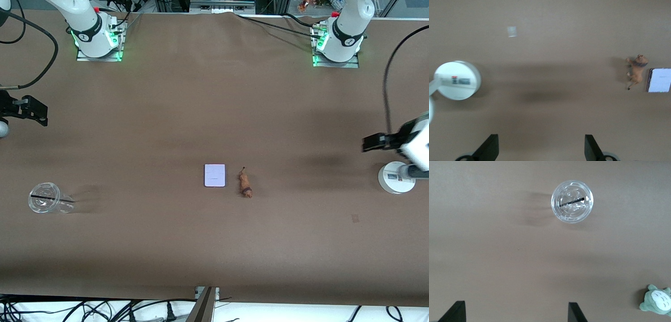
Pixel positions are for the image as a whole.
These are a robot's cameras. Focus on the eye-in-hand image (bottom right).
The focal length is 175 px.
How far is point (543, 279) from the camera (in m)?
0.583
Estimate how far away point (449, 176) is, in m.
0.529
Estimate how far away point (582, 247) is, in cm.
56.7
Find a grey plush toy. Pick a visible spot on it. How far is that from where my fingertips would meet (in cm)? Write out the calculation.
Where the fingertips would meet: pixel (518, 306), depth ≈ 16.4 cm
Grey plush toy: pixel (659, 300), depth ≈ 53.8 cm
Forward = object depth − fingertip depth = 53.8 − 16.4 = 37.4 cm
Right of the fingertips ≈ 41.1 cm
Down from the fingertips ≈ 12.0 cm
Total distance = √(forward² + right² + down²) = √(37.4² + 41.1² + 12.0²) = 56.9 cm
